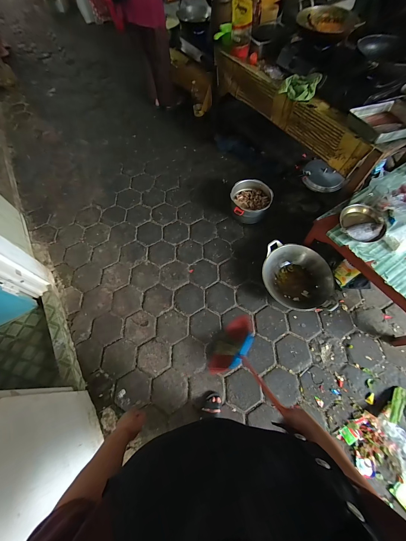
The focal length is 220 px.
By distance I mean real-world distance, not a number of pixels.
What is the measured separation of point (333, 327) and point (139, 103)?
260.9 cm

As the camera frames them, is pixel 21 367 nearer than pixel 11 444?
No

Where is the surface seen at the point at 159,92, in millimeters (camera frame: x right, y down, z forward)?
(-414, -1691, 2095)

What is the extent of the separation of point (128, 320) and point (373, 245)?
1463 millimetres

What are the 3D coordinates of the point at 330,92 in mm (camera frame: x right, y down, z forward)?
(721, -1003, 1247)

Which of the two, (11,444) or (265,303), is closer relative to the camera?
(11,444)

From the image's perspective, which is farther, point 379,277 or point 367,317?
point 367,317

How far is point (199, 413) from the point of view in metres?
1.158

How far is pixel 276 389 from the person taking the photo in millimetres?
1200

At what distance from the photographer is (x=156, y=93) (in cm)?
212.6

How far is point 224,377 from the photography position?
124.1cm

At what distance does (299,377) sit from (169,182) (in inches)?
66.00

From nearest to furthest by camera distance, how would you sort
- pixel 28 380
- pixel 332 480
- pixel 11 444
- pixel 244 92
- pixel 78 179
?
pixel 332 480 < pixel 11 444 < pixel 28 380 < pixel 244 92 < pixel 78 179

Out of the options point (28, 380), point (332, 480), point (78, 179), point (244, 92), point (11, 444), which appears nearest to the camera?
point (332, 480)

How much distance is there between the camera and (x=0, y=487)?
23.51 inches

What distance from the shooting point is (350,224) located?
124.0 centimetres

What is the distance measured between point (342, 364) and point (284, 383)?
1.139ft

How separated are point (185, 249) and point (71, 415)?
1.108 metres

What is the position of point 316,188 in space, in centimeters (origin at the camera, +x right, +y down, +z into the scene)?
(76.9, -55.7, 149.4)

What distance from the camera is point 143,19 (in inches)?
63.94

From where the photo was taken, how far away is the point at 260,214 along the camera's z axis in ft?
5.026

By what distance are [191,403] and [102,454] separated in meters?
0.847

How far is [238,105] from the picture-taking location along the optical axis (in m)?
1.784
